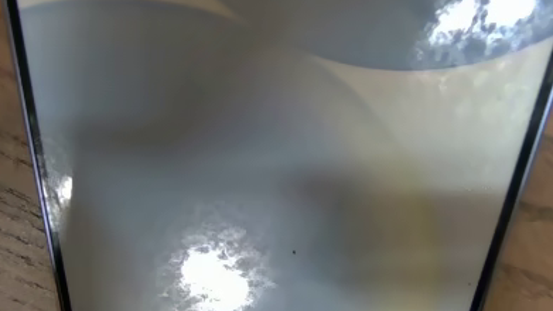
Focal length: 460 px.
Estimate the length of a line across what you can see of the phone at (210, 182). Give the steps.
Real span ≈ 7.7 cm
Edge pixels: (38, 182), (522, 182)
Span in the image = 522 - 38 = 484 px
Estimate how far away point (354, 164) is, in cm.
6.8
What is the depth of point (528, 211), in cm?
8.1
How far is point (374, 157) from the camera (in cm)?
6.8
